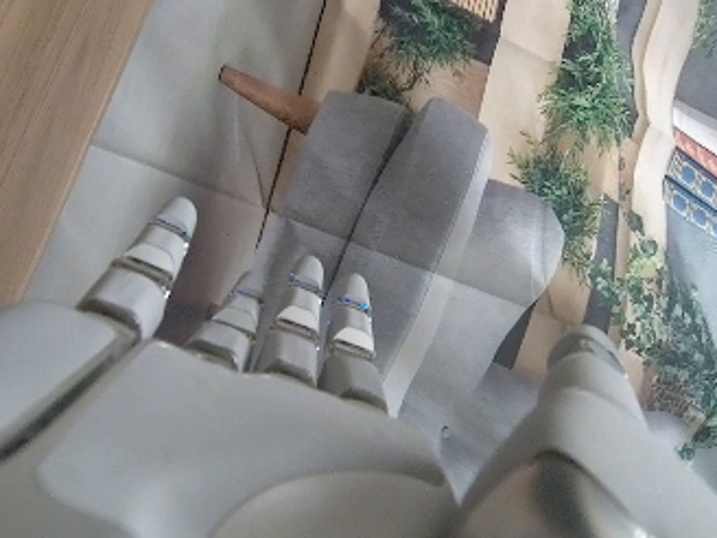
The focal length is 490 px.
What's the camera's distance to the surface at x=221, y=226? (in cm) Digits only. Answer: 49.9
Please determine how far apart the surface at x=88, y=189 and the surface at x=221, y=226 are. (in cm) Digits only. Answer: 12.3
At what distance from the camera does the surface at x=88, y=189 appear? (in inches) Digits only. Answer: 18.2
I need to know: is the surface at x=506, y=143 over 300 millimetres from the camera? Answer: yes
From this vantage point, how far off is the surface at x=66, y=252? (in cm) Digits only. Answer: 45.4
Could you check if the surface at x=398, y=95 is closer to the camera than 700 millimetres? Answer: yes
